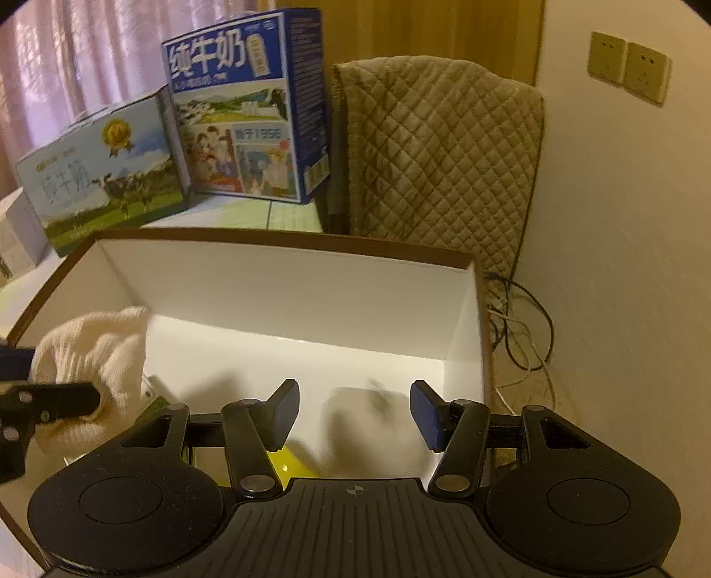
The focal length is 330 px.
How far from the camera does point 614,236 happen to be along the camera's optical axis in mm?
431

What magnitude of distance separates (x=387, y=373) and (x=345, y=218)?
380 millimetres

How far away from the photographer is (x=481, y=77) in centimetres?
45.0

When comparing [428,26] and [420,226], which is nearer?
[428,26]

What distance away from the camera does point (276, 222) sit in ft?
1.422

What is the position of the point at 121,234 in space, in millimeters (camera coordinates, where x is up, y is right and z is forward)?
(66, -211, 243)

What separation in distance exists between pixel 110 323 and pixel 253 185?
363 millimetres

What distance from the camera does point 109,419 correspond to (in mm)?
135

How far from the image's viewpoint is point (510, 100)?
0.473m

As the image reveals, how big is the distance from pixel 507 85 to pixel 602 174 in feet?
0.771

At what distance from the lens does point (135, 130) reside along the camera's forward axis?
0.343 meters

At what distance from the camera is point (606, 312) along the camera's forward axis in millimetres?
481

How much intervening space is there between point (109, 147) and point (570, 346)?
2.946 feet

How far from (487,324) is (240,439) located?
13.6cm

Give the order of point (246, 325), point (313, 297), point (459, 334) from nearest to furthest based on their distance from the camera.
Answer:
point (459, 334), point (313, 297), point (246, 325)

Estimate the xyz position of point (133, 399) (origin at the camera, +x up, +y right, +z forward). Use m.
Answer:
(-0.049, -0.120, 0.146)

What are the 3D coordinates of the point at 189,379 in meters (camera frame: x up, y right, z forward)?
(-0.065, -0.150, 0.271)

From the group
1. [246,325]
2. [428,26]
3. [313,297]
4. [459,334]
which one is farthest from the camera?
[428,26]

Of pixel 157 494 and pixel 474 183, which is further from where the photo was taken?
pixel 474 183

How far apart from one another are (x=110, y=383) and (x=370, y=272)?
6.84 inches

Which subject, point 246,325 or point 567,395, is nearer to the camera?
point 246,325

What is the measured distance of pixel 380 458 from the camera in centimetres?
22.5

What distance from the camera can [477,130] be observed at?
51.4cm
